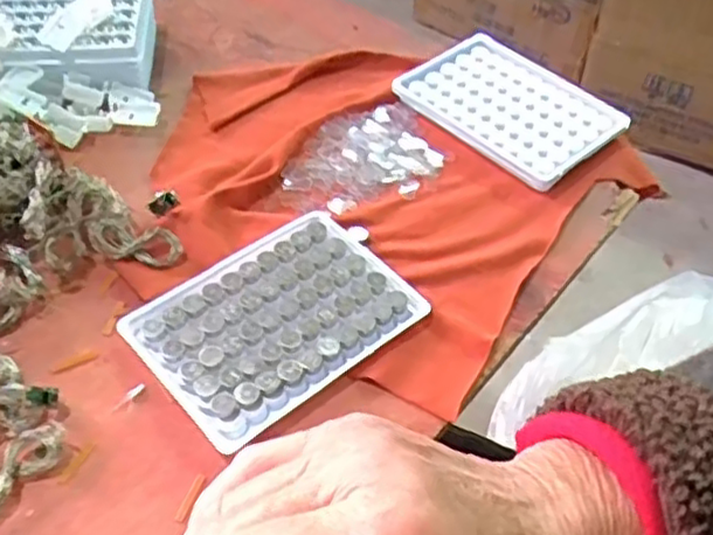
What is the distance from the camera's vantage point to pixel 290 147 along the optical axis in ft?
1.55

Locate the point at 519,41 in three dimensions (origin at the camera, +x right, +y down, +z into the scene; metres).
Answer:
(0.325, -0.451, 1.516)

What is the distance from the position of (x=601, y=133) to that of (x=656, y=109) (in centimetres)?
83.6

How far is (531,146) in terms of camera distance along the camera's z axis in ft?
1.57

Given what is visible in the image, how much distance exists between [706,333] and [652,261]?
38.0 cm

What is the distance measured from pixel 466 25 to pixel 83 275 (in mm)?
1266

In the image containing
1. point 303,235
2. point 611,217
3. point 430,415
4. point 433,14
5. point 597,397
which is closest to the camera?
point 597,397

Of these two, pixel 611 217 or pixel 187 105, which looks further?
pixel 187 105

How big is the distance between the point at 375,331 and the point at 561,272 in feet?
0.38

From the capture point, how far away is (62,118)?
479 millimetres

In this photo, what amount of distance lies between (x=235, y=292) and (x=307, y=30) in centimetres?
27.5

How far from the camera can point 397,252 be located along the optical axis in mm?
421

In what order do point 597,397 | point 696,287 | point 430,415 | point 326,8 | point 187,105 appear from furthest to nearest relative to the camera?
point 696,287
point 326,8
point 187,105
point 430,415
point 597,397

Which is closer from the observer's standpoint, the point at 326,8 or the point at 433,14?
the point at 326,8

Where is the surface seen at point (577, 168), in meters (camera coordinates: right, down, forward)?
(0.139, -0.062, 0.476)

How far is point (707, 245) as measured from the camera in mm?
1171

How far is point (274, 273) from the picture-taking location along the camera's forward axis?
40.2cm

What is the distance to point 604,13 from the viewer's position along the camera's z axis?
1.20 meters

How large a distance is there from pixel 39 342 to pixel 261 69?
25.9 cm

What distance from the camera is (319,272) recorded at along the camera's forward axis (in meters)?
0.40

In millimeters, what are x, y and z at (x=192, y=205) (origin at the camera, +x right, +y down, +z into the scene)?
(-93, -35, 430)

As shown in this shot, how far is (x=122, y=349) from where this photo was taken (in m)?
0.37

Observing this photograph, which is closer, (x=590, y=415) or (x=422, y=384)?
(x=590, y=415)
